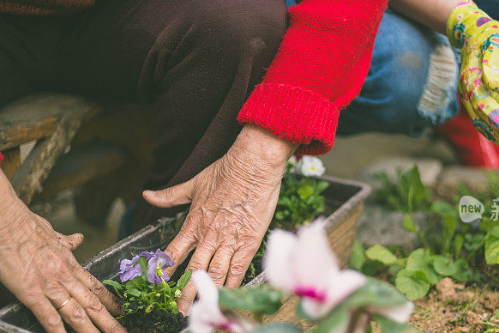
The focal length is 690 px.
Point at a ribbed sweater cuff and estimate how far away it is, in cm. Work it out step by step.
Position in the image: (293, 116)
Opposite edges: (249, 98), (334, 132)
Size in the image = √((334 - 249)² + (132 - 98)²) = 92 px
True size ≈ 10.1 cm
Depth = focal length × true size / size in the image = 690 × 10.1 / 92 = 75.8 cm
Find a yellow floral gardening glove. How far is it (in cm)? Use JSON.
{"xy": [486, 76], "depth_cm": 79.0}
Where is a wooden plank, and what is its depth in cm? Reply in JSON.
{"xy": [33, 118], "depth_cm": 88.9}
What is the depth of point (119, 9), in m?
0.86
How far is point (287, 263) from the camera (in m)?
0.52
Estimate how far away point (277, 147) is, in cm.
76.6
